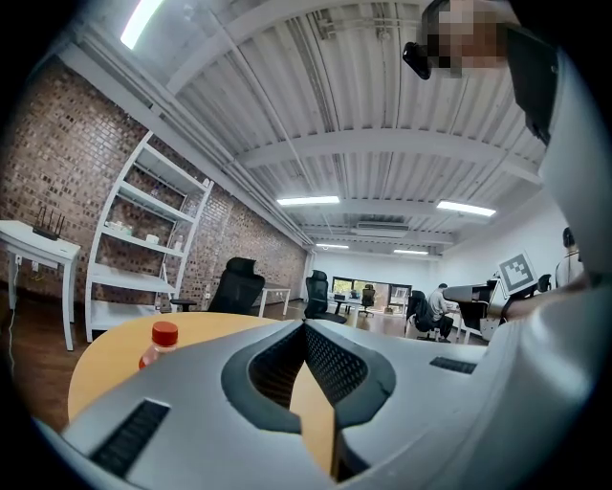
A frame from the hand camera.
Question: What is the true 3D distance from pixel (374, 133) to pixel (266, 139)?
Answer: About 154.5 cm, straight-line.

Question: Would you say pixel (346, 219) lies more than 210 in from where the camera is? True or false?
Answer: false

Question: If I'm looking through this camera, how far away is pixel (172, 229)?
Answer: 159.8 cm or so.

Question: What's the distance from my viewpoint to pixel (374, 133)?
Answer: 142.4 cm, roughly.

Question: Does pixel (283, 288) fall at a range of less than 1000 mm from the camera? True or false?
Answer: false

